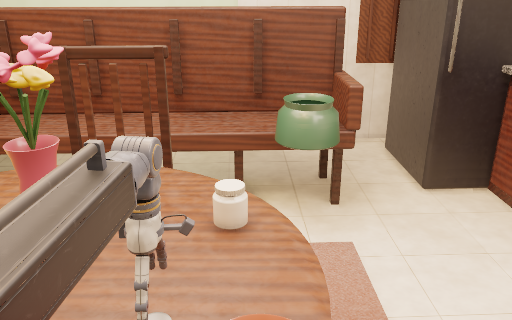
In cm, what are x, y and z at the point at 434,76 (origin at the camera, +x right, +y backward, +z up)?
(124.1, -314.3, 58.1)

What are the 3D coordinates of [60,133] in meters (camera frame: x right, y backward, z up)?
(-1.257, -2.907, 0.170)

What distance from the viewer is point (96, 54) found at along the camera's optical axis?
2064 millimetres

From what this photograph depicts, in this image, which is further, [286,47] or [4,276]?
[286,47]

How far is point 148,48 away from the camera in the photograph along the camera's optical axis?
81.29 inches

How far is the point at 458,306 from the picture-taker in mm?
2167

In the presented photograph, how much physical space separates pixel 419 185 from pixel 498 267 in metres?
1.083

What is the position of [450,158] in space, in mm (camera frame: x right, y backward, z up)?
(1419, -3297, 11)

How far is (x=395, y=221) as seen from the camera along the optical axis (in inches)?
115.99

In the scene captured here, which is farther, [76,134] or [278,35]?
[278,35]

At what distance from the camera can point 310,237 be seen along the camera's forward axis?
9.059 ft

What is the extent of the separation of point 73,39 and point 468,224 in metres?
2.927

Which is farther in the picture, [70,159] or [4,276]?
[70,159]

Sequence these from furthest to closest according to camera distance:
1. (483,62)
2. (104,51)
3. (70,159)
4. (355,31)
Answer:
(355,31) > (483,62) > (104,51) > (70,159)

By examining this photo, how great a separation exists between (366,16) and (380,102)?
83.1 centimetres

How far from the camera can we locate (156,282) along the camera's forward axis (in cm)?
105.1

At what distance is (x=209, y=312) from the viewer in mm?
954

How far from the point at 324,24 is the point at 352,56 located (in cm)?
114.6

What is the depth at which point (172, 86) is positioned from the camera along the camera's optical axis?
3289mm

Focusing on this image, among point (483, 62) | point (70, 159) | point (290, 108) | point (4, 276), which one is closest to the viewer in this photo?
point (4, 276)

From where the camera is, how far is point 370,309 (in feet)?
6.990

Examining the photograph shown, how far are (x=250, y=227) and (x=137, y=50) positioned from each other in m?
1.166

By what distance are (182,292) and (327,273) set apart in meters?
1.515
